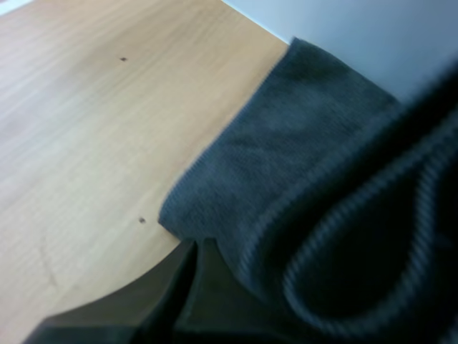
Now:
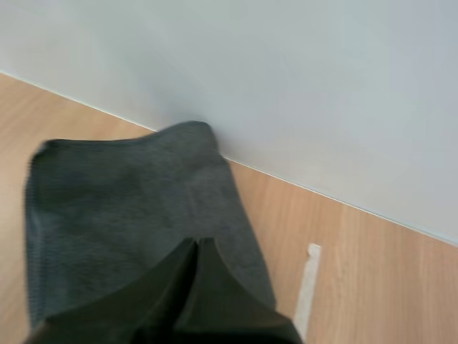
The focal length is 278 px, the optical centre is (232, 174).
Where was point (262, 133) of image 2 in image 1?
out of view
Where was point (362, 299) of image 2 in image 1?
out of view
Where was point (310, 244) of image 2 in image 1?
out of view
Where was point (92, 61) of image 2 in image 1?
out of view
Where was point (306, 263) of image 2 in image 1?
out of view
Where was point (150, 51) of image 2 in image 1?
out of view
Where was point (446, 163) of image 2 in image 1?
out of view
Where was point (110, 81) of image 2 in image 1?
out of view
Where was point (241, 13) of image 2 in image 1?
out of view
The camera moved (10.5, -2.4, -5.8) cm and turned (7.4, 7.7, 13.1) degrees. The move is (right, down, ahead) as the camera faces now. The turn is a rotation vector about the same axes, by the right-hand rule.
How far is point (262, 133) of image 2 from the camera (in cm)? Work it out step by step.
Match in image 1: out of view, so can't triangulate
Depth ≈ 26.4 cm
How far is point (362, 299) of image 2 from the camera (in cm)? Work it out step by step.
Match in image 1: out of view, so can't triangulate
Depth ≈ 24.7 cm
